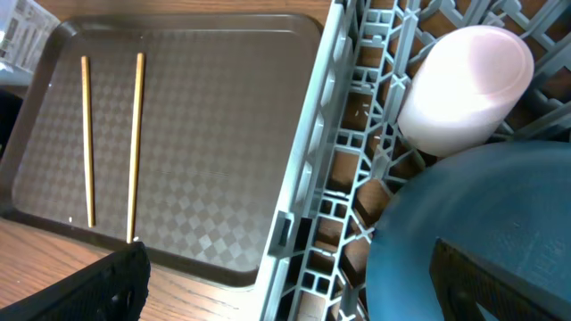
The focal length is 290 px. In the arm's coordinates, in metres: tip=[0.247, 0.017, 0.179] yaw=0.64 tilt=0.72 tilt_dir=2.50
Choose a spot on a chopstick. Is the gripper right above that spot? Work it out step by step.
Chopstick: pixel (139, 76)
Going straight down, the gripper lands at: (332, 246)
Error right in the image ≈ -0.238 m
Error up in the image ≈ 0.207 m
Image right, in the arm's axes = (cos(yaw), sin(yaw)) = (cos(0.64), sin(0.64)) = (0.802, 0.597)
Image up, in the arm's axes = (-sin(yaw), cos(yaw)) = (-0.597, 0.802)
Move = error right · image right + error up · image up = -0.238 · (0.802, 0.597) + 0.207 · (-0.597, 0.802) = (-0.314, 0.024) m
Goal = tip + move = (0.247, 0.017) + (-0.314, 0.024) = (-0.067, 0.041) m
Distance to move = √((-0.314)² + 0.024²) = 0.315 m
Lined up (within 0.02 m)? 0.315 ≥ 0.02, so no
